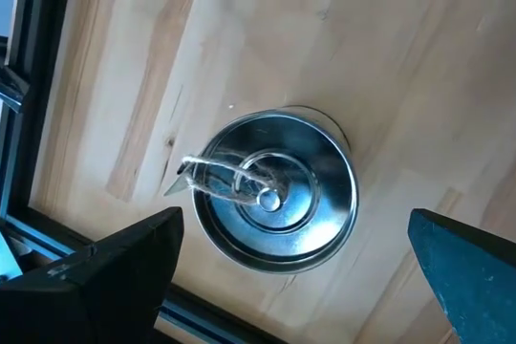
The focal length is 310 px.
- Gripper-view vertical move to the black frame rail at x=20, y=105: up
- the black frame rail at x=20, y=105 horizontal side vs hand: left
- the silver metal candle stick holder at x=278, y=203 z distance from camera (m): 0.138
